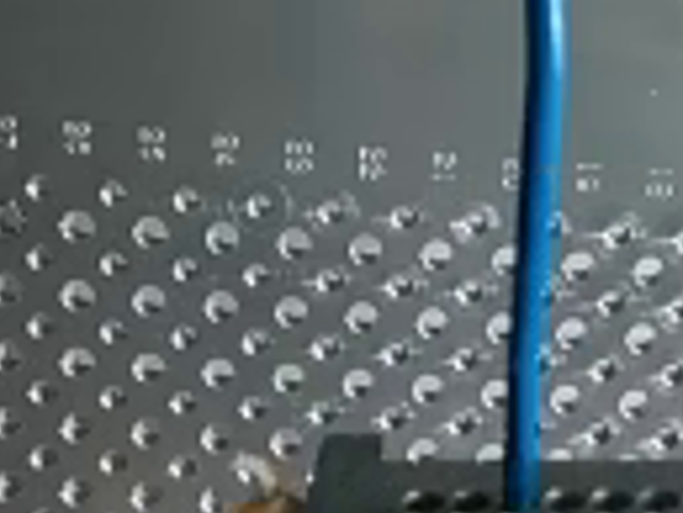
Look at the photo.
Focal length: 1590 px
Prompt: Give me the range from the camera to the spot at (484,13). Measure in centimetres. Use a full sentence.
Response: From where the picture was taken, the spot at (484,13) is about 42.8 centimeters away.

Prompt: Estimate the camera's range to the spot at (172,150). Measure in centimetres. Use a full sentence.
Response: The camera is separated from the spot at (172,150) by 44.7 centimeters.

Prompt: Depth to the spot at (547,394), please. Measure in centimetres. Use a full sentence.
Response: In this image, the depth of the spot at (547,394) is roughly 46.5 centimeters.

Prompt: What's the depth of the spot at (235,50) in this frame? Measure in centimetres. Use a full sentence.
Response: The spot at (235,50) appears at a camera distance of 43.8 centimeters.

Prompt: Can you measure the spot at (516,87) to the spot at (484,13)? Measure in centimetres. Use a full sentence.
Response: The spot at (484,13) lies at a distance from the spot at (516,87) of about 2.1 centimeters.

Prompt: Find the depth of the spot at (516,87). Measure in centimetres. Use a full sentence.
Response: The camera depth at the spot at (516,87) is 43.2 centimeters.

